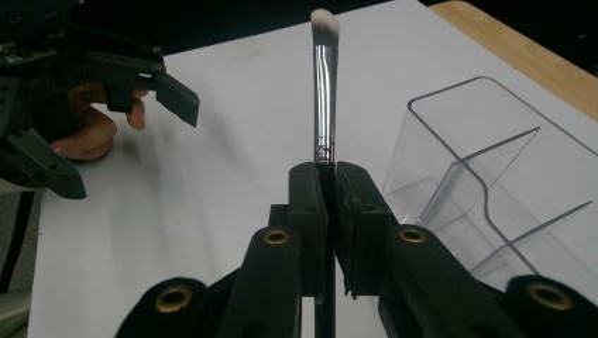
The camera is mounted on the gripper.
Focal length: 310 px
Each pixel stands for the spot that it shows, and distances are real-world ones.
[INFO] Euclidean pixel (522,24)–pixel (119,204): 1.560 m
[INFO] pixel (119,204) depth estimate: 0.254 m
[INFO] distance from camera to pixel (580,19): 1.136 m
